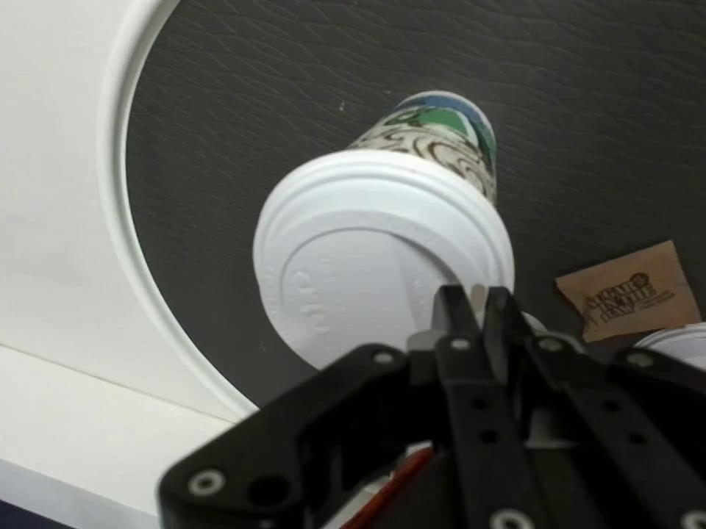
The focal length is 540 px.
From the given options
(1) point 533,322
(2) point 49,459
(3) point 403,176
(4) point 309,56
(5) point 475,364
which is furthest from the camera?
(2) point 49,459

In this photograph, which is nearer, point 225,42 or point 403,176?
point 403,176

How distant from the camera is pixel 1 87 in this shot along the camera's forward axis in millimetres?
369

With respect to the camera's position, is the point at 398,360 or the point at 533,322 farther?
the point at 533,322

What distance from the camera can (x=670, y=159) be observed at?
244 millimetres

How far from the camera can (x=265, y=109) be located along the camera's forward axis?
301mm

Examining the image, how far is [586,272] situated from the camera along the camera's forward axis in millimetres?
282

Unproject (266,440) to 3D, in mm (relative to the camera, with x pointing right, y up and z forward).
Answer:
(-15, -31, 95)

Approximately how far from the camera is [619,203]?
0.263 metres

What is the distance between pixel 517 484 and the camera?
0.245 ft

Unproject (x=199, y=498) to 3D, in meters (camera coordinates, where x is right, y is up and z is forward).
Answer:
(-0.023, -0.035, 0.082)

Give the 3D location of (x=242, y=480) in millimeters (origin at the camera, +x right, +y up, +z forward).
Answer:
(-17, -34, 86)

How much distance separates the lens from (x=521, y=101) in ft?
0.829

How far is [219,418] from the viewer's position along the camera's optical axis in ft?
1.649

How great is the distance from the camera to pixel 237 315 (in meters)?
0.404

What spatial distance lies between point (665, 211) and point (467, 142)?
0.388 feet

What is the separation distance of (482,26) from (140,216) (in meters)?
0.260

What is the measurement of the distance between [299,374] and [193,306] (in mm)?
96

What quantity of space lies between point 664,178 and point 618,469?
21.3 cm

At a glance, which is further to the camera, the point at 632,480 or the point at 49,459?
the point at 49,459

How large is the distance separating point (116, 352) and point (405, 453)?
1.418 ft

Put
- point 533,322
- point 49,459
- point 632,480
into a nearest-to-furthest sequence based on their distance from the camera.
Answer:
point 632,480, point 533,322, point 49,459

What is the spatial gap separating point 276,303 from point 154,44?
0.198m
